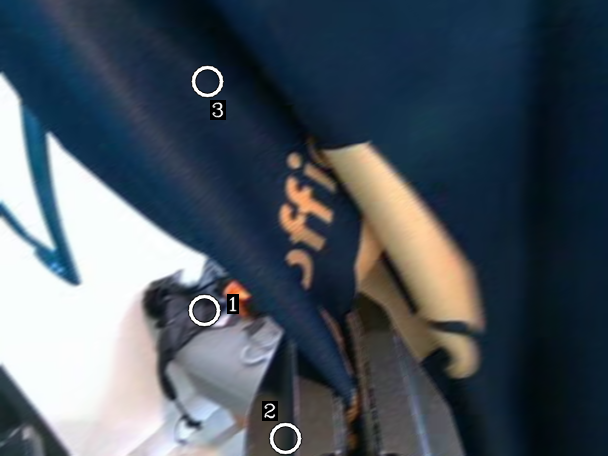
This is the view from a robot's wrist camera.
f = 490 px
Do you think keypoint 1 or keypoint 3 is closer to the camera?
keypoint 3
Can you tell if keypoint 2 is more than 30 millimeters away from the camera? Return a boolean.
true
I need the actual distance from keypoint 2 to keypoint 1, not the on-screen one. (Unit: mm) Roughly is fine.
932 millimeters
